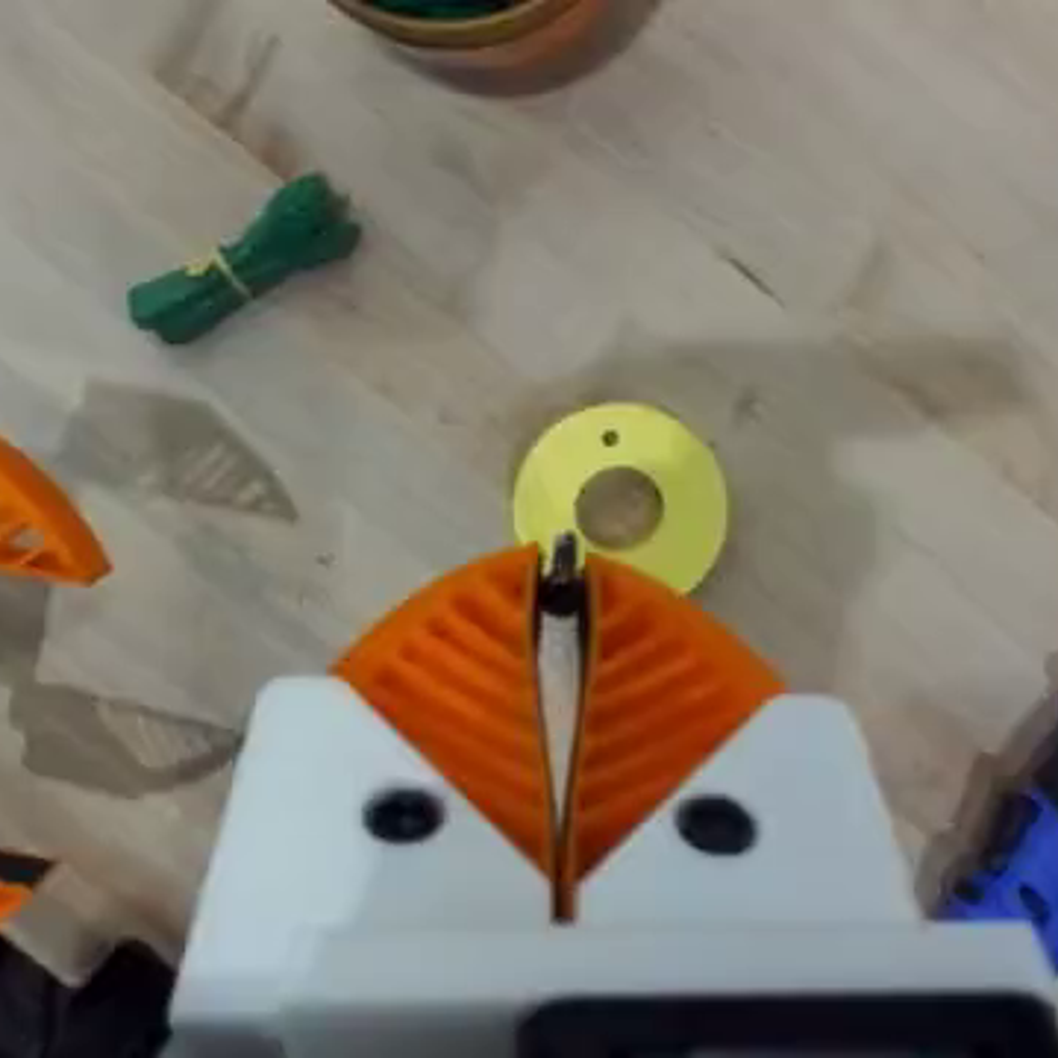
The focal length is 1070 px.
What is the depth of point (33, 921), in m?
0.503
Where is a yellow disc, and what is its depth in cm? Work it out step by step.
Pixel: (621, 439)
Endpoints: (526, 455), (725, 519)
Apparent span = √((725 − 526)² + (519 − 455)²) = 209 px
Real span ≈ 8.6 cm
Distance from the camera = focal length × real span ÷ apparent span = 1070 × 8.6 ÷ 209 = 44.0 cm
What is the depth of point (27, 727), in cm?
49.2
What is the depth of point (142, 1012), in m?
0.480
